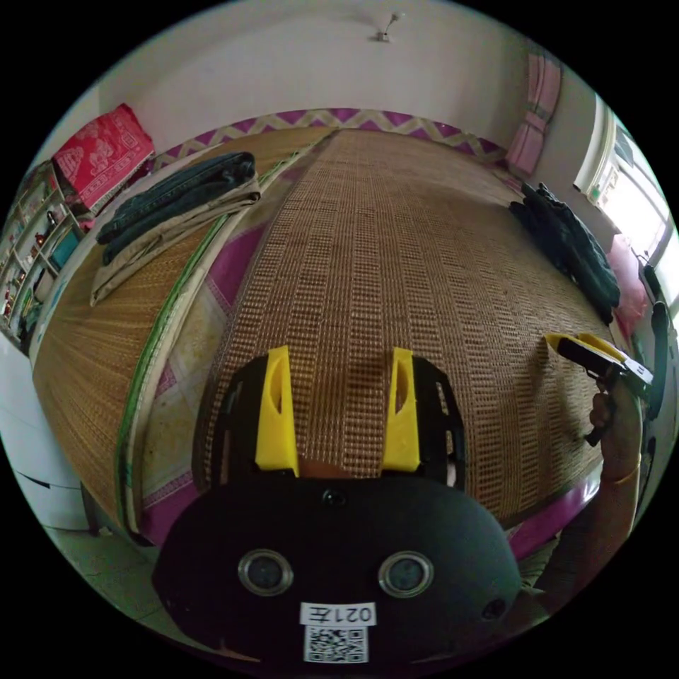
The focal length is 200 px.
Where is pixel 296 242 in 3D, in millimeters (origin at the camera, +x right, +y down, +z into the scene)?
(-78, -170, 300)

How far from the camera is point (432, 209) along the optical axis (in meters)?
0.386

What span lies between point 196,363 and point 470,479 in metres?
0.358

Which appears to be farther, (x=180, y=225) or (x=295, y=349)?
(x=180, y=225)

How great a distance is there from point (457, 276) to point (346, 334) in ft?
0.697

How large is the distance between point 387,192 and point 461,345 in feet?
1.386

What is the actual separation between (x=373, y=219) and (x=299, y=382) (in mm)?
329

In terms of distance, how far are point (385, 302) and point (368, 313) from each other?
0.099ft

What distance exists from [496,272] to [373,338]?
0.294 metres

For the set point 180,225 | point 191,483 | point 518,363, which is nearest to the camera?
point 191,483

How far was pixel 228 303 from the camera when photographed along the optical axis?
0.863 feet

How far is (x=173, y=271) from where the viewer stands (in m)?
0.259

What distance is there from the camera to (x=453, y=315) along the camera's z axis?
0.248 m

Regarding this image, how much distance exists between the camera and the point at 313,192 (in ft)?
1.265

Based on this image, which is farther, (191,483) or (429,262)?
(429,262)

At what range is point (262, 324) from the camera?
0.758ft

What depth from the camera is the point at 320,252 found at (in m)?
0.290

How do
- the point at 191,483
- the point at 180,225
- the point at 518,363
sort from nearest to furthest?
1. the point at 191,483
2. the point at 518,363
3. the point at 180,225

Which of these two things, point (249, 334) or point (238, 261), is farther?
point (238, 261)

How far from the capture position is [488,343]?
231 millimetres

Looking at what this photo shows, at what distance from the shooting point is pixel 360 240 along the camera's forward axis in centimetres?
30.7

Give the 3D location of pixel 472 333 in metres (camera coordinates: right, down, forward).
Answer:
(0.172, -0.016, 0.236)

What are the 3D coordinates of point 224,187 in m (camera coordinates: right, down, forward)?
(-0.244, -0.323, 0.289)
